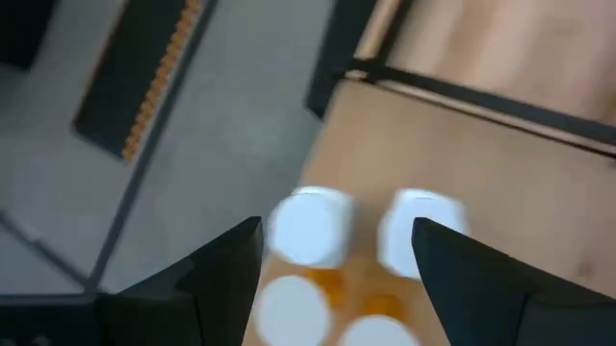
In this image, is the point at (366,250) over 0.4 m away from the camera?
a) Yes
b) No
b
In this image, is the point at (30,96) over 0.84 m away from the camera?
a) No
b) Yes
b
In this image, is the point at (435,279) over 0.2 m away from the camera?
a) No
b) Yes
a
In this image, is the point at (25,234) over 0.8 m away from the camera?
a) Yes
b) No
a
In this image, is the point at (118,85) over 0.72 m away from the camera?
a) Yes
b) No
a
